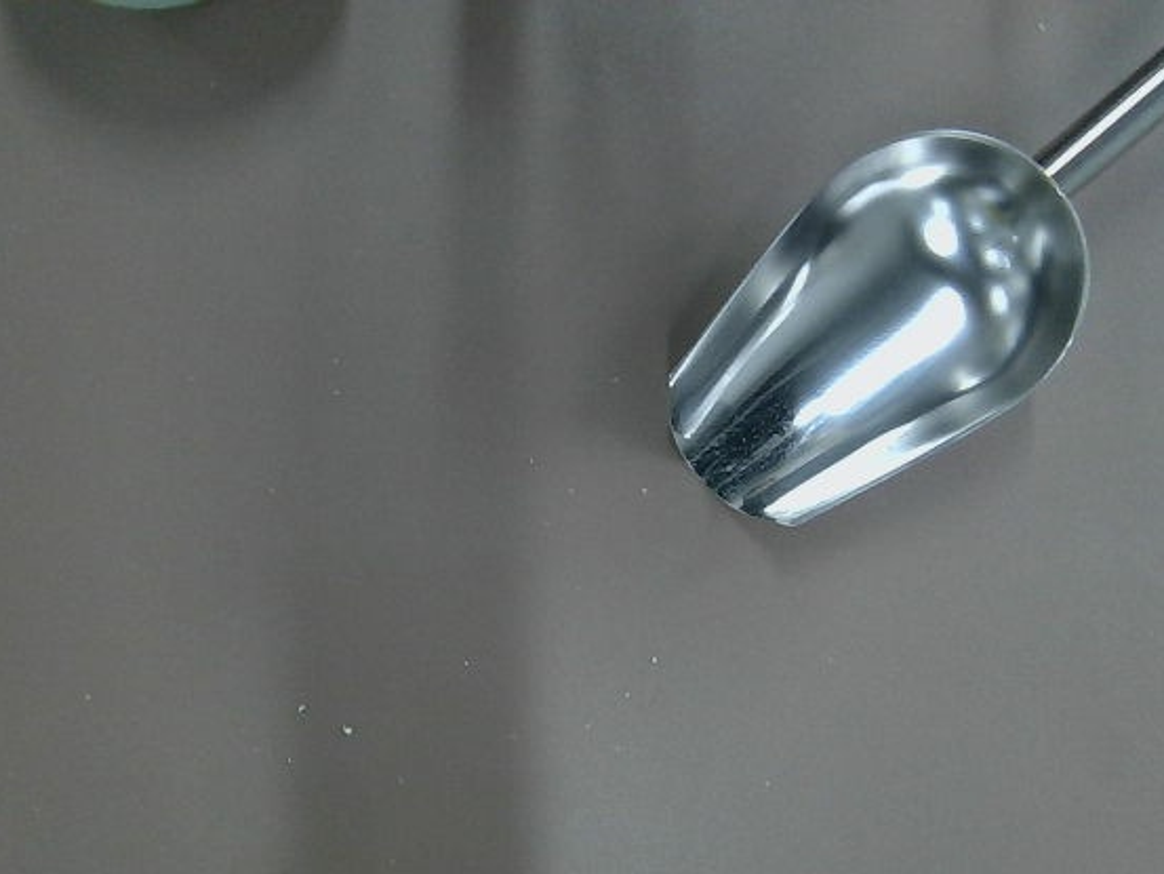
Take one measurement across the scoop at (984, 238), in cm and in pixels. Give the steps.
Actual size ≈ 8.8 cm
Opposite edges: (889, 143), (1074, 328)
Size in the image = √((1074 − 889)² + (328 − 143)²) = 262 px
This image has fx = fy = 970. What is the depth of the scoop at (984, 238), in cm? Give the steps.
Distance = focal length × actual size / size in the image = 970 × 8.8 / 262 = 32.6 cm
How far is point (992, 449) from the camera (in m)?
0.363
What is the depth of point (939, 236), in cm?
34.1
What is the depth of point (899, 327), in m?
0.343
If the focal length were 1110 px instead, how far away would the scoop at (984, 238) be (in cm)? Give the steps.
Distance = focal length × actual size / size in the image = 1110 × 8.8 / 262 = 37.3 cm
